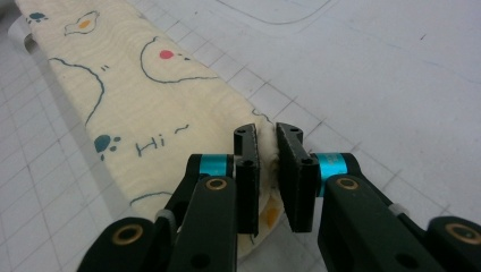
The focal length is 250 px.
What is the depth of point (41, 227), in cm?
13.4
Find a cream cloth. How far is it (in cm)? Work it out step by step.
Pixel: (161, 111)
Opposite edges: (104, 161), (192, 58)
Span in pixels = sqrt((192 - 104)^2 + (161 - 58)^2) = 135 px
Real span ≈ 7.7 cm
Depth = focal length * real span / span in pixels = 250 * 7.7 / 135 = 14.3 cm
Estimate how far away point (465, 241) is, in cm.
5.0
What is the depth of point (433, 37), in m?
0.125
